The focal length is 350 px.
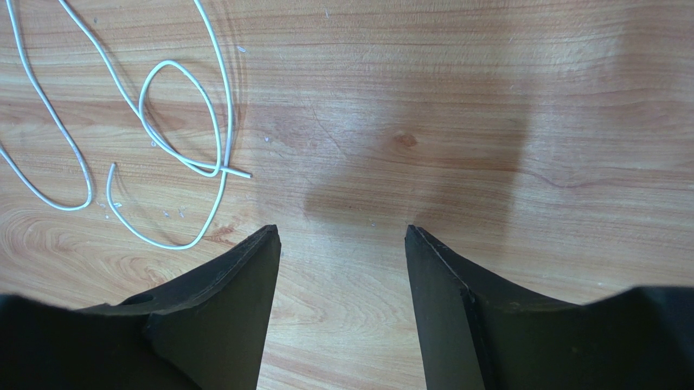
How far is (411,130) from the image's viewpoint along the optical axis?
140 mm

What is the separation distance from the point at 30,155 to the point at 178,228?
0.116 metres

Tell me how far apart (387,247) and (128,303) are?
4.33 inches

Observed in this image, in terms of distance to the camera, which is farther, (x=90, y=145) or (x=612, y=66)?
(x=90, y=145)

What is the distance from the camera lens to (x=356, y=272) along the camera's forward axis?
169 mm

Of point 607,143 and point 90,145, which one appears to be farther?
point 90,145

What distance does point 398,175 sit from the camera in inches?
5.81

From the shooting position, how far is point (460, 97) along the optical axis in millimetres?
131

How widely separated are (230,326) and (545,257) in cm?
12.1

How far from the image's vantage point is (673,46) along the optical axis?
4.23 inches

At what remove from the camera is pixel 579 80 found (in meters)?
0.117

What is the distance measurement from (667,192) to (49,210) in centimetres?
32.7

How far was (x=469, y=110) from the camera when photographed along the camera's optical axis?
131 millimetres

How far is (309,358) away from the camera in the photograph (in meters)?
0.197

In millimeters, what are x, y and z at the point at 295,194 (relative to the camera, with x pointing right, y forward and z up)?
(-22, 167, 0)

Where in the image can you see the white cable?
(162, 123)

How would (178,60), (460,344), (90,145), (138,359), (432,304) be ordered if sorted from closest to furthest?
(138,359), (460,344), (432,304), (178,60), (90,145)

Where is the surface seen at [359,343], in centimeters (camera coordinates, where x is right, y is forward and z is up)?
(0.9, 18.2, -7.8)
